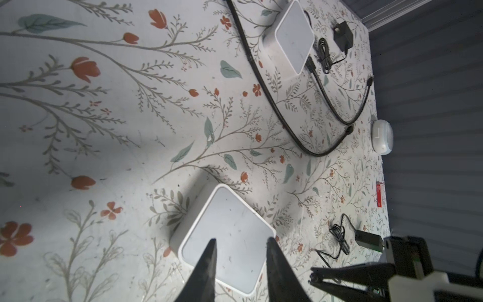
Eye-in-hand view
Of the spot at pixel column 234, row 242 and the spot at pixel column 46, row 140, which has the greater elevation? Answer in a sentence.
It's the spot at pixel column 234, row 242.
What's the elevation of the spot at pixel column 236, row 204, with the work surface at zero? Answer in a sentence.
It's 0.8 in up.
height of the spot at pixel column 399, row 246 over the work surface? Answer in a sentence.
It's 4.9 in up.
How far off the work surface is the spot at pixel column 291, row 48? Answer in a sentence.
It's 0.8 in up.
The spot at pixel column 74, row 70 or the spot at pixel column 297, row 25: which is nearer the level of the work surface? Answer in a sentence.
It's the spot at pixel column 74, row 70.
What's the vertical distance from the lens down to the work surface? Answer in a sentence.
The camera is at 6.3 in.
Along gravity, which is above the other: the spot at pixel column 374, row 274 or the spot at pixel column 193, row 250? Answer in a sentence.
The spot at pixel column 374, row 274 is higher.
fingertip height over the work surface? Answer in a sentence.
The drop is 3.3 in.
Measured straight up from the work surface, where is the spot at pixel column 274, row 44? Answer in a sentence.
It's 0.6 in up.
